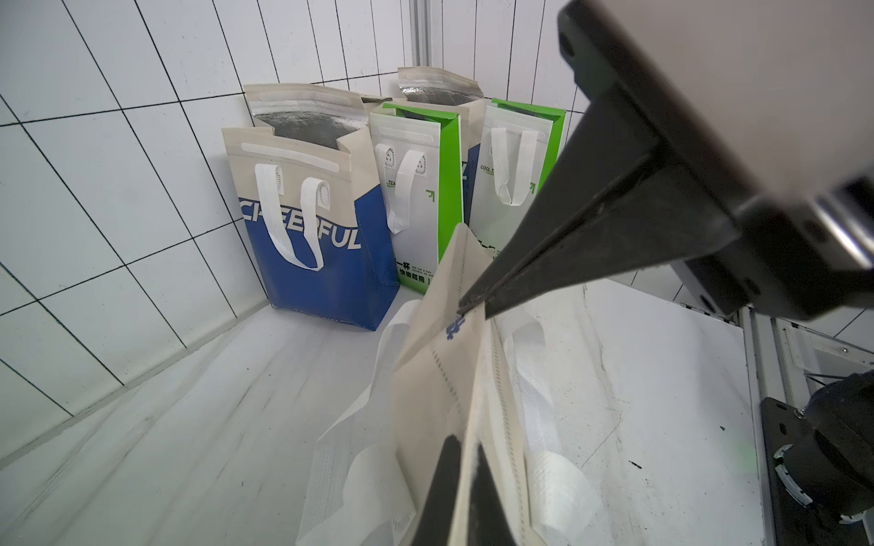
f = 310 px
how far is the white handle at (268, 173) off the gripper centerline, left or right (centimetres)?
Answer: 22.9 centimetres left.
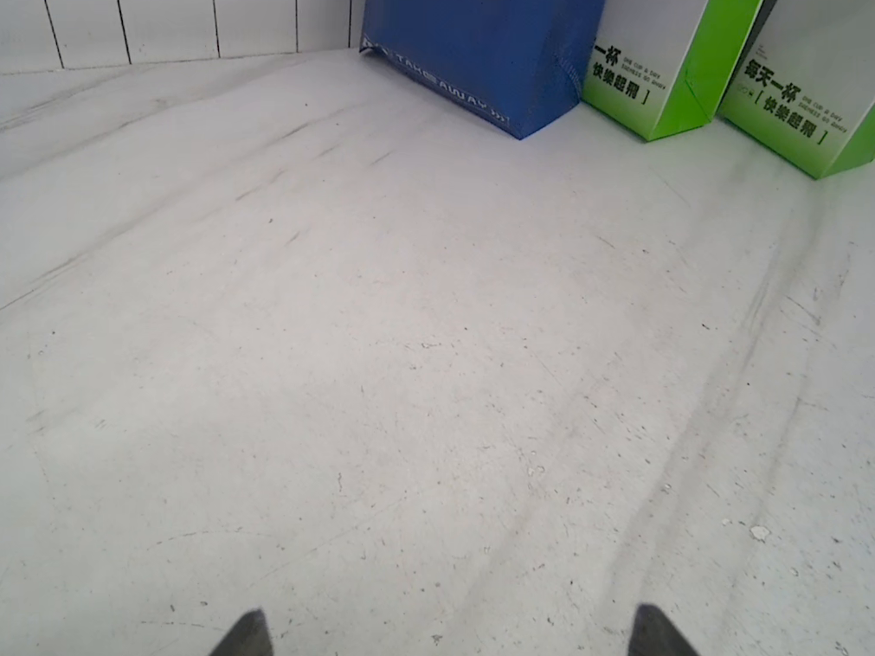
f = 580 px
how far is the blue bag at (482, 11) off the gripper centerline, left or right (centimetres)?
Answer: 4.2 centimetres right.
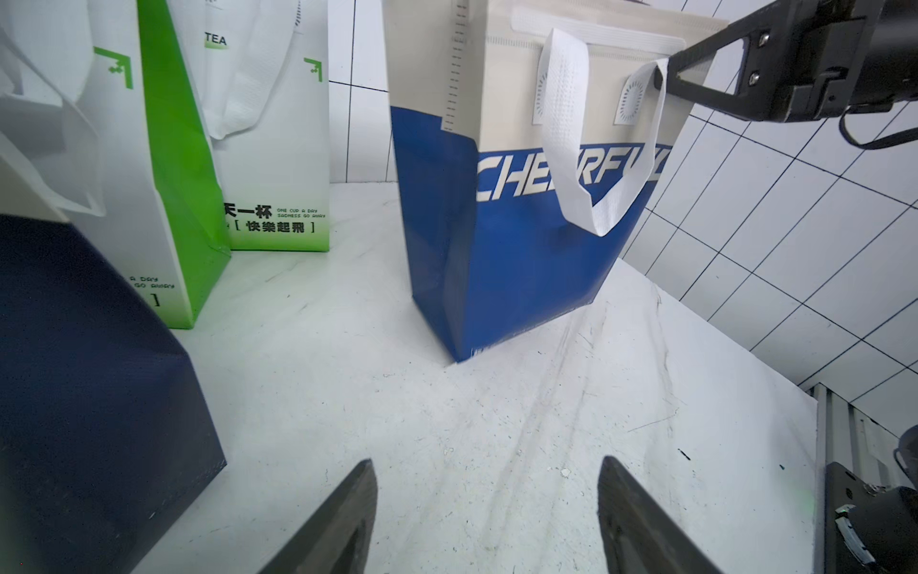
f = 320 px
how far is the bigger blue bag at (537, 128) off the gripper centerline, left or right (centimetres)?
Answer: 3.9 centimetres right.
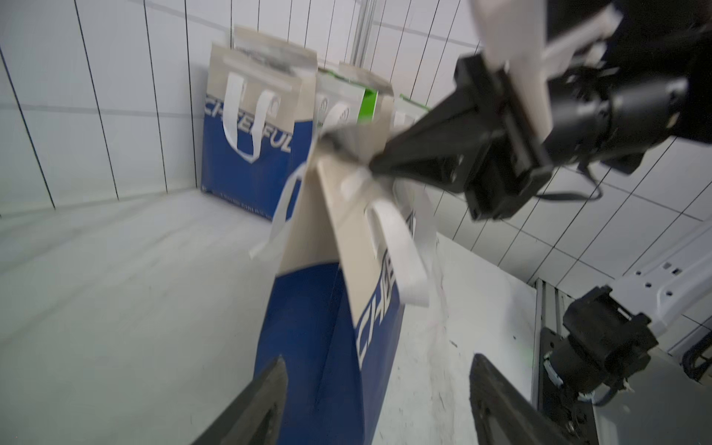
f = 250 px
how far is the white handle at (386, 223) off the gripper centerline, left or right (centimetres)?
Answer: 1.3 centimetres right.
